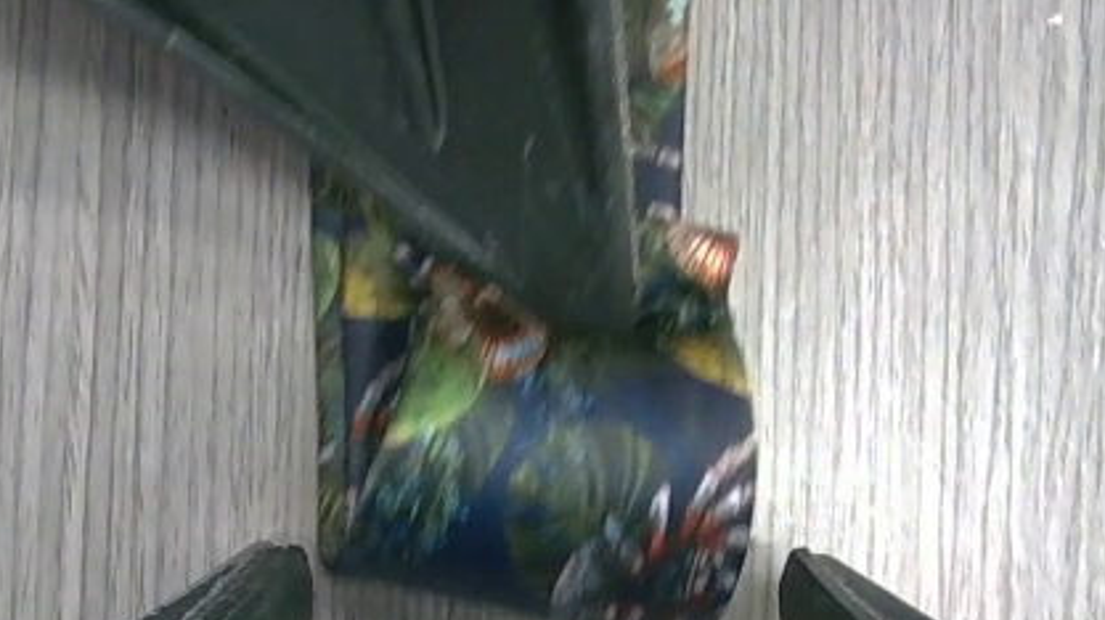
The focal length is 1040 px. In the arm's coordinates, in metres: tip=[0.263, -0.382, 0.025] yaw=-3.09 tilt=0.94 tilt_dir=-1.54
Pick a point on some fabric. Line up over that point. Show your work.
Fabric: at (523, 467)
Spot straight below the gripper: (546, 575)
Error right in the image ≈ -0.003 m
Error up in the image ≈ 0.014 m
Image right, in the arm's axes = (cos(yaw), sin(yaw)) = (cos(-3.09), sin(-3.09)) = (-0.999, -0.052)
Image up, in the arm's axes = (-sin(yaw), cos(yaw)) = (0.052, -0.999)
Move = error right · image right + error up · image up = -0.003 · (-0.999, -0.052) + 0.014 · (0.052, -0.999) = (0.004, -0.014) m
Target = tip + move = (0.263, -0.382) + (0.004, -0.014) = (0.267, -0.396) m
Distance to move = √(0.004² + (-0.014)²) = 0.015 m
Already lined up (within 0.02 m)? 0.015 < 0.02, so yes
